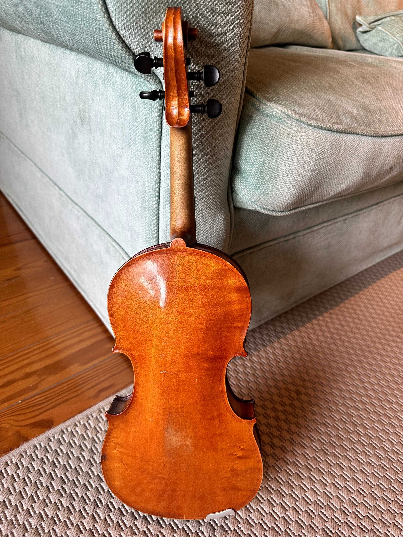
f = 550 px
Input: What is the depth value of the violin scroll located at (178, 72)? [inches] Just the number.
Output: 27
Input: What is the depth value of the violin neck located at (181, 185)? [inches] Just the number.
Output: 30
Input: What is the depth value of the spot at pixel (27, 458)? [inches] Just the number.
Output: 40
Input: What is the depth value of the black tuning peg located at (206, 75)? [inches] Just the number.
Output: 27
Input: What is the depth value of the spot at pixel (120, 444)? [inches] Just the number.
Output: 34
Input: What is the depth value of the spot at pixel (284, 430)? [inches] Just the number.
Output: 43
